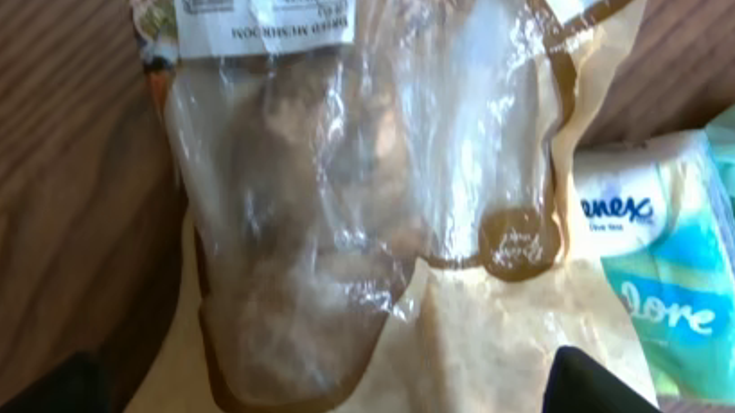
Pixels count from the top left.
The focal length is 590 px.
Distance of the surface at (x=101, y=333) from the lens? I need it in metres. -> ~0.182 m
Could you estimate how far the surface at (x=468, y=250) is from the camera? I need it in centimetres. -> ~15.5 cm
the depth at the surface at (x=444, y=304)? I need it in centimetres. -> ~15.1 cm
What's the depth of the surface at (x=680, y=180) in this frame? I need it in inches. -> ~6.1 in
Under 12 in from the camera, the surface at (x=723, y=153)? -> yes
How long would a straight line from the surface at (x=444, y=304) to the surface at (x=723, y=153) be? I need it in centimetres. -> ~8.8 cm
